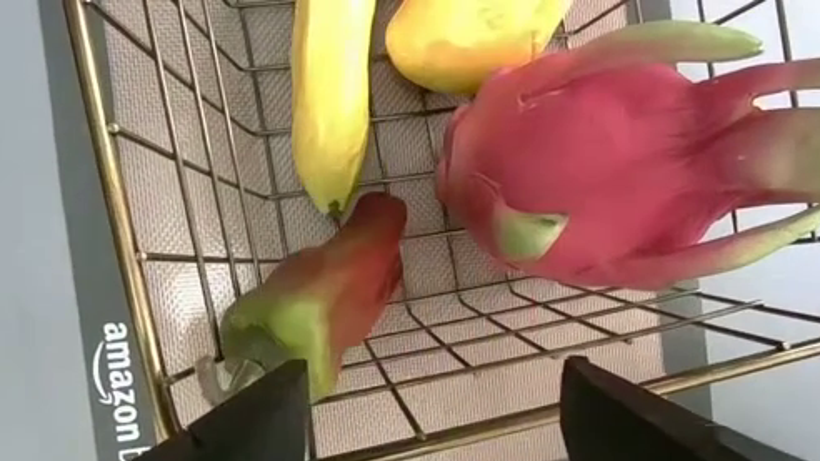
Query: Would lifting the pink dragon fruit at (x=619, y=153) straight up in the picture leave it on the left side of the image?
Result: no
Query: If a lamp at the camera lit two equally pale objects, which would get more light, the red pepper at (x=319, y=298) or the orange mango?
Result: the red pepper
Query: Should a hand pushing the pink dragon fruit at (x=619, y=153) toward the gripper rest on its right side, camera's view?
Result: yes
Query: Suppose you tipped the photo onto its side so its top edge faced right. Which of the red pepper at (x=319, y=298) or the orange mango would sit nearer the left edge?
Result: the red pepper
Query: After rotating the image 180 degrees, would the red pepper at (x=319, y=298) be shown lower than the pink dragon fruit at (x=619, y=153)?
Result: no
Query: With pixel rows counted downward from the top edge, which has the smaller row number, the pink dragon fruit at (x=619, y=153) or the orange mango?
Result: the orange mango
